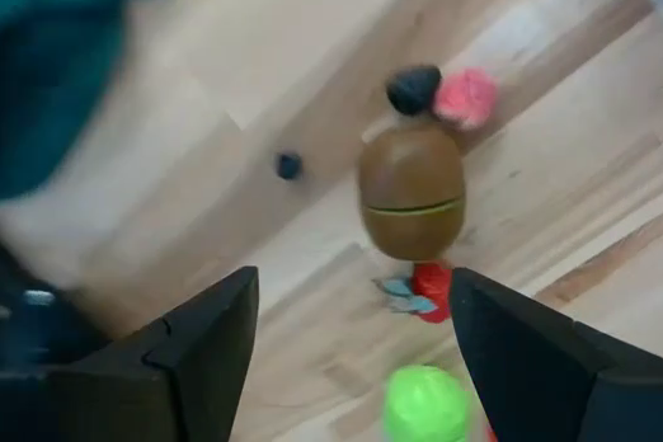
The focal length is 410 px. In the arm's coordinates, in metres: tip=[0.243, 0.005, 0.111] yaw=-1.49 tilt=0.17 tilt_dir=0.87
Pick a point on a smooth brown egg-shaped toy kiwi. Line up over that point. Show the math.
Smooth brown egg-shaped toy kiwi: pixel (412, 170)
Spot straight below the gripper: (371, 214)
Error right in the picture ≈ 0.018 m
Error up in the picture ≈ 0.022 m
Picture right, in the arm's axes = (cos(yaw), sin(yaw)) = (cos(-1.49), sin(-1.49)) = (0.081, -0.997)
Picture up, in the arm's axes = (-sin(yaw), cos(yaw)) = (0.997, 0.081)
Move = error right * picture right + error up * picture up = 0.018 * (0.081, -0.997) + 0.022 * (0.997, 0.081) = (0.023, -0.016) m
Goal = tip + move = (0.243, 0.005) + (0.023, -0.016) = (0.266, -0.011) m
Length of the move = sqrt(0.023^2 + (-0.016)^2) = 0.028 m
Lined up before the move (within 0.02 m)? 0.028 >= 0.02, so no
